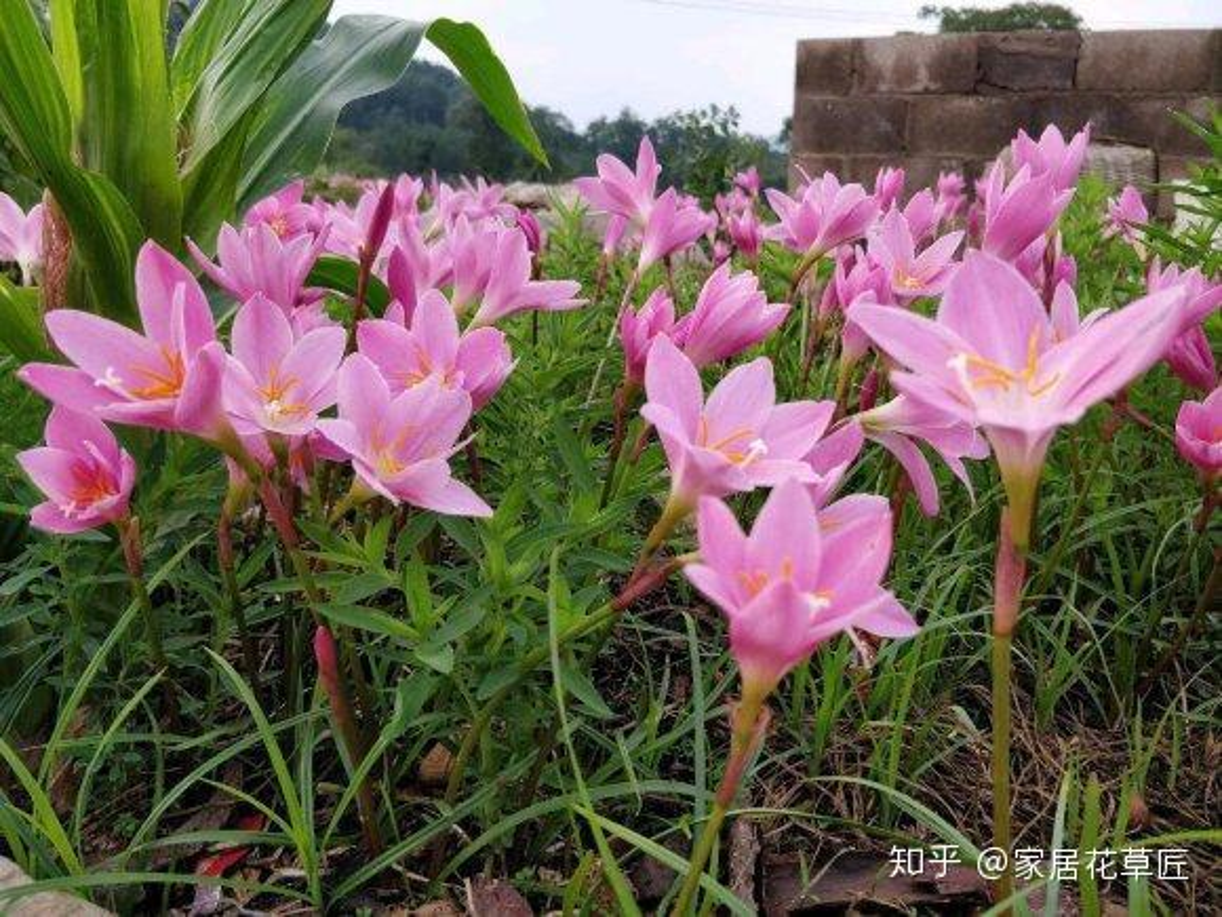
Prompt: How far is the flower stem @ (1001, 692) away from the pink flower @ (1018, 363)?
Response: 3.1 in.

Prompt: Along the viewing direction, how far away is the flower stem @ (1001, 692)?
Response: 16.0 in.

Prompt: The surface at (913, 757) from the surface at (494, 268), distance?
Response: 7.0 in.

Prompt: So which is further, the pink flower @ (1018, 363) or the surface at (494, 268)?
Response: The surface at (494, 268).

